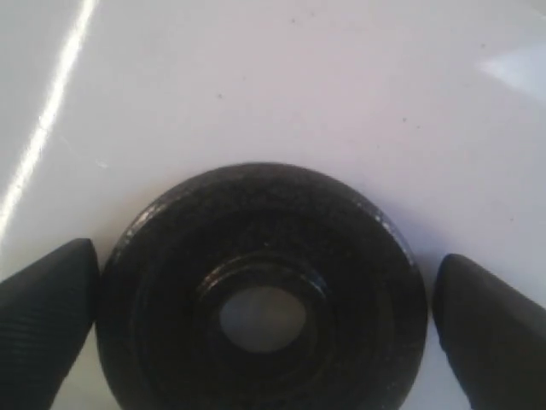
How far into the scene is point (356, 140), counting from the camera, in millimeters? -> 126 millimeters
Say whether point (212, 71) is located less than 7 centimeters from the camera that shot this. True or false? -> false
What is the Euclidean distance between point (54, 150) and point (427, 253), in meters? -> 0.116 meters
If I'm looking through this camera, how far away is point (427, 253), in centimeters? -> 12.7 centimeters
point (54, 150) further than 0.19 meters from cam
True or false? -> false
